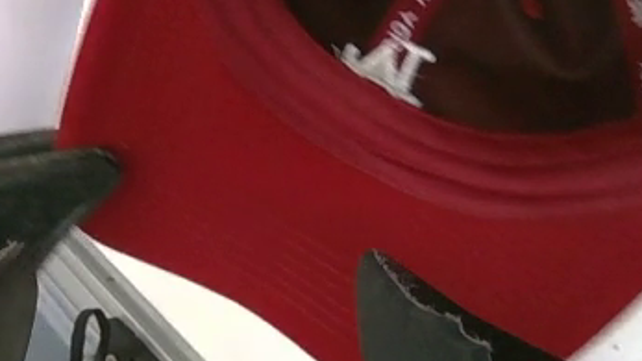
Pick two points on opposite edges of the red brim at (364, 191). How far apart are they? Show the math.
Physical size: about 16.9 cm
Endpoints: (86, 29), (599, 328)
Size in pixels = sqrt((599 - 86)^2 + (328 - 29)^2) = 594 px
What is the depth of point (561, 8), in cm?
22.9
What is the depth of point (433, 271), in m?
0.230
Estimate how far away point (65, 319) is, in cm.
73.8
